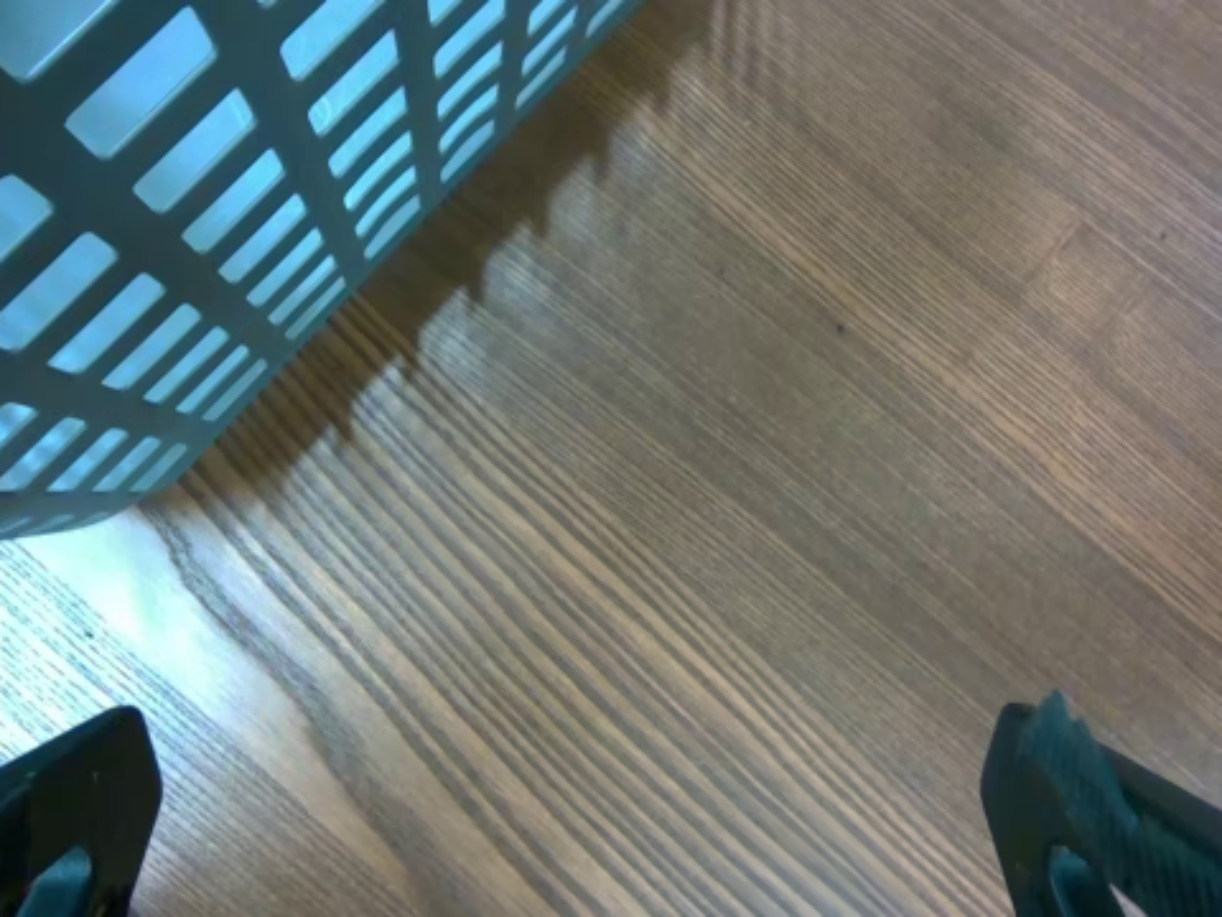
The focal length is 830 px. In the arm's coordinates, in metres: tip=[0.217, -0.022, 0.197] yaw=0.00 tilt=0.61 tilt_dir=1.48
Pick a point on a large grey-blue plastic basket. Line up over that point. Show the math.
Large grey-blue plastic basket: pixel (95, 187)
Where the gripper would land: (535, 639)
Gap right in the image ≈ -0.076 m
Gap up in the image ≈ 0.083 m
Image right, in the arm's axes = (cos(yaw), sin(yaw)) = (cos(0.00), sin(0.00)) = (1.000, 0.000)
Image up, in the arm's axes = (-sin(yaw), cos(yaw)) = (0.000, 1.000)
Move = gap right · image right + gap up · image up = -0.076 · (1.000, 0.000) + 0.083 · (0.000, 1.000) = (-0.076, 0.083) m
Target = tip + move = (0.217, -0.022) + (-0.076, 0.083) = (0.141, 0.061) m
Distance to move = √((-0.076)² + 0.083²) = 0.113 m
Already lined up (within 0.02 m)? 0.113 ≥ 0.02, so no
